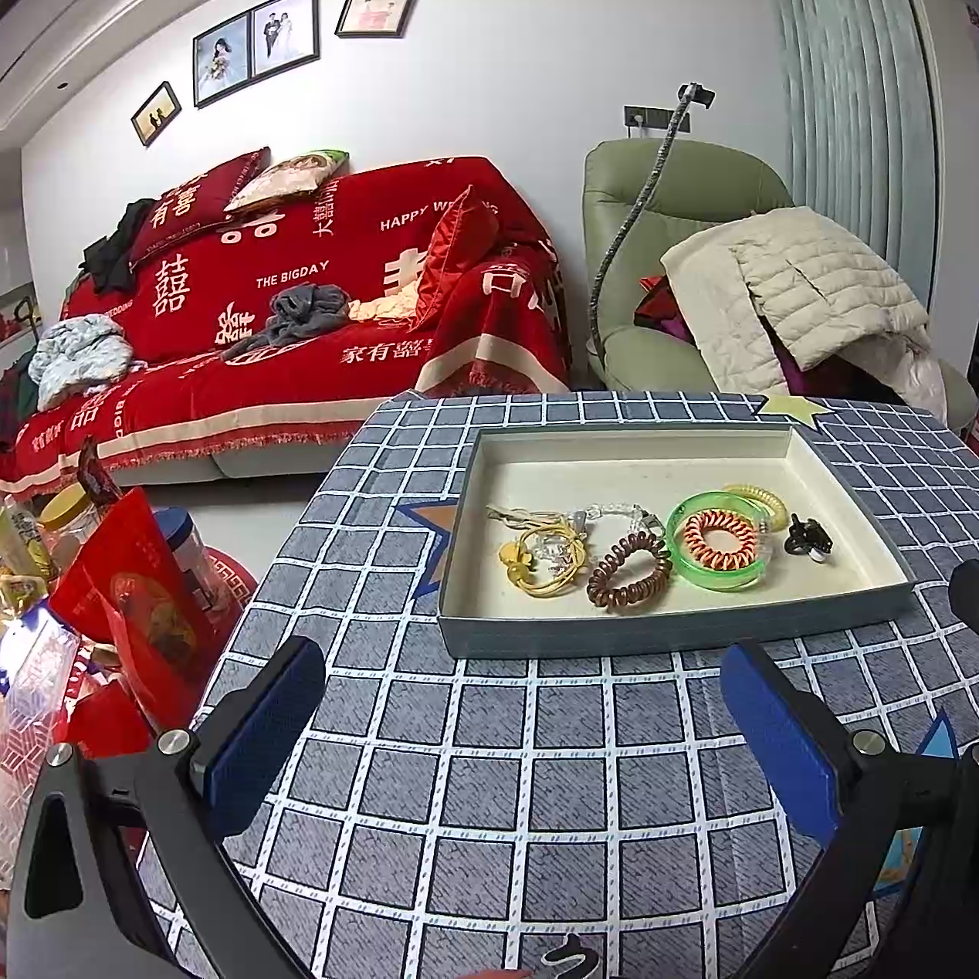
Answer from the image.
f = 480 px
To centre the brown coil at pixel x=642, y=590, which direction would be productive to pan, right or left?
right
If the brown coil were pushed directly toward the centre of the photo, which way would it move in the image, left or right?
left
